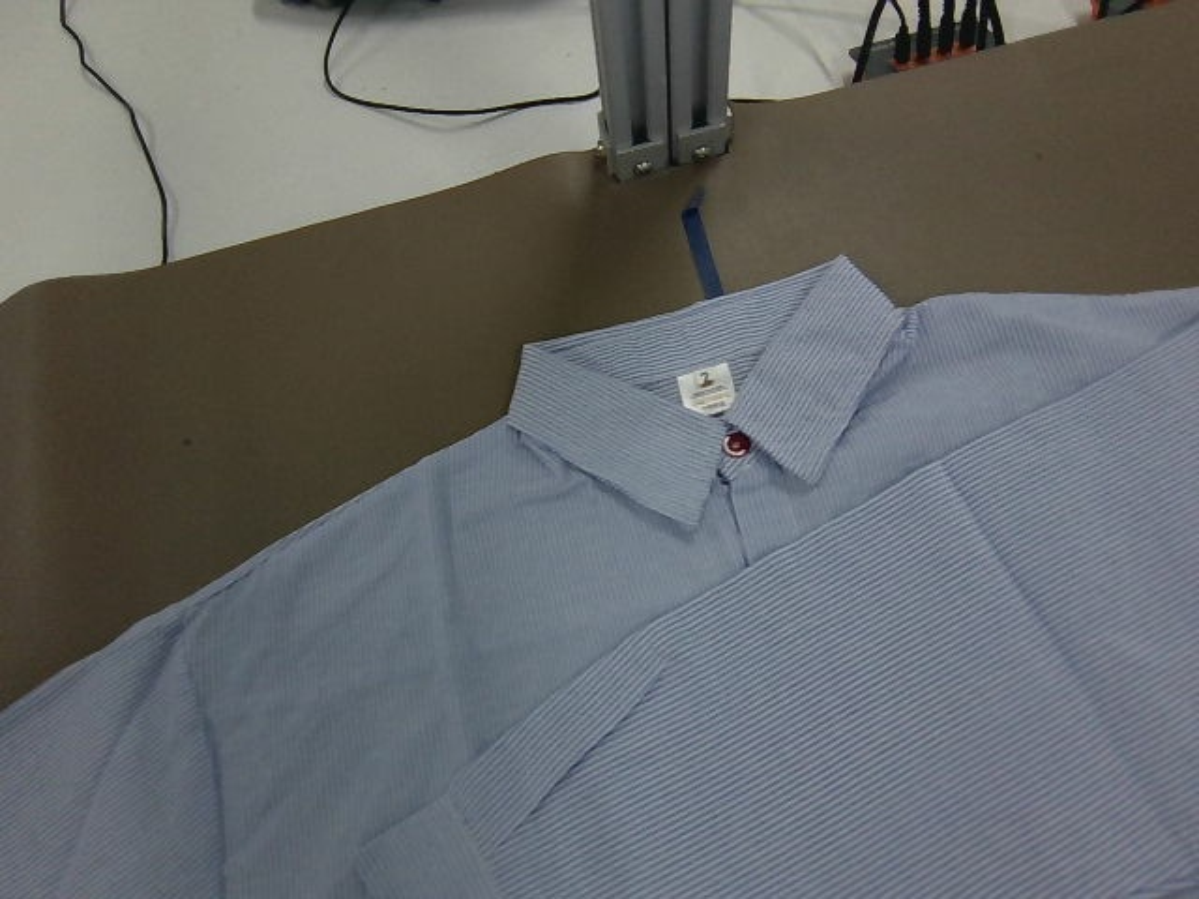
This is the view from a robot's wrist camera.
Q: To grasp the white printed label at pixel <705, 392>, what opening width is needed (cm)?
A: 2.5 cm
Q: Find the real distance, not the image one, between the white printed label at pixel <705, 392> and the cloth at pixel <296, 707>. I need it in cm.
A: 23.4 cm
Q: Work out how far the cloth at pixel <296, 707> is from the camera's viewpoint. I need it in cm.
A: 37.6 cm
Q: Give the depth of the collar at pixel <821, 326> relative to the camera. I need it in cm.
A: 42.2 cm
